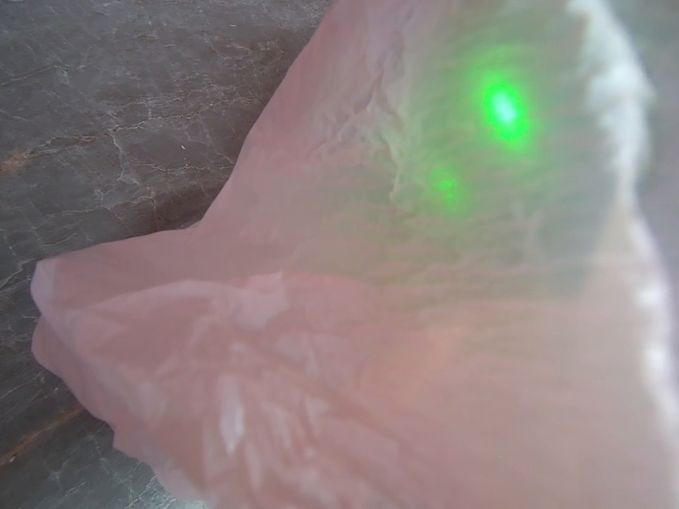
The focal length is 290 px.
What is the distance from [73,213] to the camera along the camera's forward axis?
0.742 feet

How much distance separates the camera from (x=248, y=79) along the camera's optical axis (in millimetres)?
314

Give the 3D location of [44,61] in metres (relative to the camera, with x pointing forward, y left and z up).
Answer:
(0.250, 0.241, 0.148)

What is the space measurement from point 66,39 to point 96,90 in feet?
0.17

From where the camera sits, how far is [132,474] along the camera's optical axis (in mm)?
195

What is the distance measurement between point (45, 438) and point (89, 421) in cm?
2.1

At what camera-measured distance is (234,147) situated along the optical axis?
0.29 metres

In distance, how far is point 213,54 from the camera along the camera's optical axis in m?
0.31

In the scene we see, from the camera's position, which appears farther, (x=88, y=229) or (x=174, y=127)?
(x=174, y=127)

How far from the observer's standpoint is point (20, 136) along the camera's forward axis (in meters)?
0.23

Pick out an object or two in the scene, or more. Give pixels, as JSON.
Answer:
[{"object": "plastic bag", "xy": [351, 353]}]

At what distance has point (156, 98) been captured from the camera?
10.77 inches

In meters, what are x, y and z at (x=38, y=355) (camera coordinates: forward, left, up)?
(0.196, 0.192, -0.060)

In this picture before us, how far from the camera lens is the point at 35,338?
198mm

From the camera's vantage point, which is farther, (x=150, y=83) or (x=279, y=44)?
(x=279, y=44)

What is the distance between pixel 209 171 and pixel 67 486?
0.736ft

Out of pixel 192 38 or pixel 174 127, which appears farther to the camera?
pixel 192 38
